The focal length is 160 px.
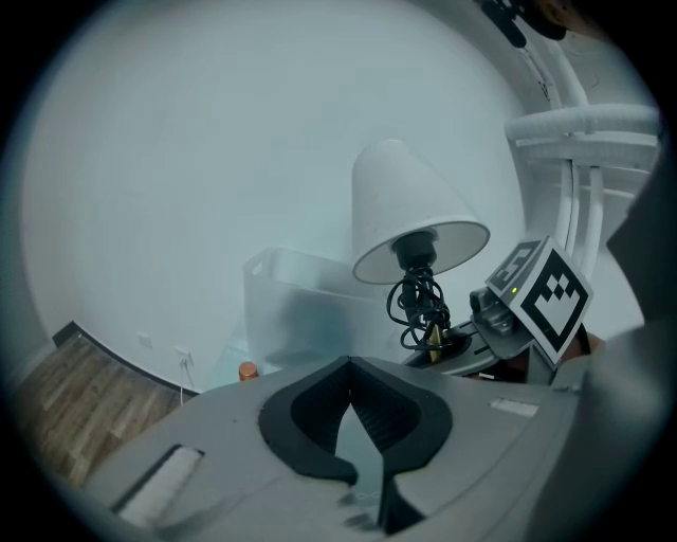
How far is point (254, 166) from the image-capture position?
0.357 metres

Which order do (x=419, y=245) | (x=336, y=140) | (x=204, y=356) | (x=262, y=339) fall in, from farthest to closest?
(x=204, y=356)
(x=336, y=140)
(x=262, y=339)
(x=419, y=245)

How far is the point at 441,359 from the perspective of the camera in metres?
0.139

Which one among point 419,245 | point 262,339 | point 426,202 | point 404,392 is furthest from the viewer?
point 262,339

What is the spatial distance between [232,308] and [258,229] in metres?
0.263

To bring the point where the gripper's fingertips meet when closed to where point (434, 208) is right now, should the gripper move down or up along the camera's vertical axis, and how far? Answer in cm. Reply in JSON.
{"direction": "up", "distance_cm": 10.9}

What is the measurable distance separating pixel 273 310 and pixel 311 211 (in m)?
0.283

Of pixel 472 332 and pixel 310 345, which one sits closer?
pixel 472 332

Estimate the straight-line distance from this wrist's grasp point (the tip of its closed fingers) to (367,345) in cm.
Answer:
28.8

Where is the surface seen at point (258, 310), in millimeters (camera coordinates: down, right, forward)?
(72, -149, 268)

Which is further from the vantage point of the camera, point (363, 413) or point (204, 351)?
point (204, 351)

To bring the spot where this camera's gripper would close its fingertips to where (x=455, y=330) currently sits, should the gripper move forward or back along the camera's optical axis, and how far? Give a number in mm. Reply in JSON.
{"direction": "forward", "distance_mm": 59}

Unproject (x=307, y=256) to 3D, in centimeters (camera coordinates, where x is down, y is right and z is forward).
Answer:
(-4.1, -9.3, 43.8)

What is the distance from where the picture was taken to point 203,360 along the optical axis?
474mm

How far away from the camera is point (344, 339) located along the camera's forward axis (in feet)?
1.074

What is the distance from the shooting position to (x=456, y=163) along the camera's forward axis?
463 millimetres

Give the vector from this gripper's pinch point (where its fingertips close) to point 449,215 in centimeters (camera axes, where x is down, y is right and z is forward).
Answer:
(-10.2, 8.6, 0.8)

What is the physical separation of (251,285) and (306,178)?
1.040ft

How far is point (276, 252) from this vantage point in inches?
16.61

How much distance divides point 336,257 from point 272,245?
0.611ft

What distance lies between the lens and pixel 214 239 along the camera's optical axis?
1.263 feet

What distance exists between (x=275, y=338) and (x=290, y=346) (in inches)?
1.44

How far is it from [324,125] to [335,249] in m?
0.366

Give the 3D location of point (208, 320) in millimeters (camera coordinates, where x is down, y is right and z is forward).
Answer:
(167, -448, 441)

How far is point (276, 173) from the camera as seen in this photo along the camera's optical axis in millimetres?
374

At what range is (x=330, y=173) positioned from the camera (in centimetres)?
40.1

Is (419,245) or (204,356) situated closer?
(419,245)
